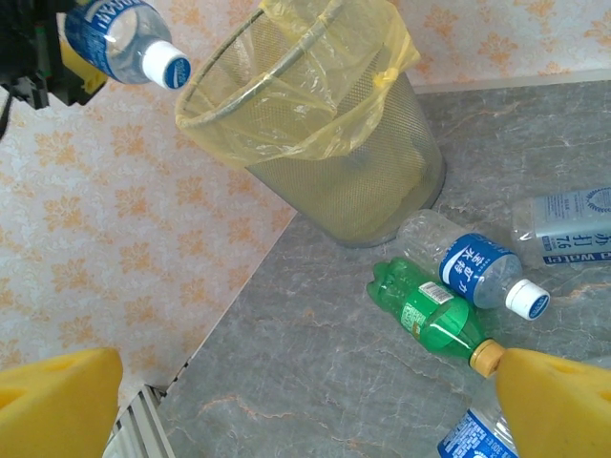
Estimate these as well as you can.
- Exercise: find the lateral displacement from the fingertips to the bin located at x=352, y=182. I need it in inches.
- 1.9 inches to the right
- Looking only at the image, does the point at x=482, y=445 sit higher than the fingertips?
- no
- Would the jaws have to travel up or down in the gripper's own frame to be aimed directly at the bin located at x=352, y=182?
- down
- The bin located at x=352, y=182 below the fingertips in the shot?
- no
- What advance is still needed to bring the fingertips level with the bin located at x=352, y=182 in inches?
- 13.4 inches
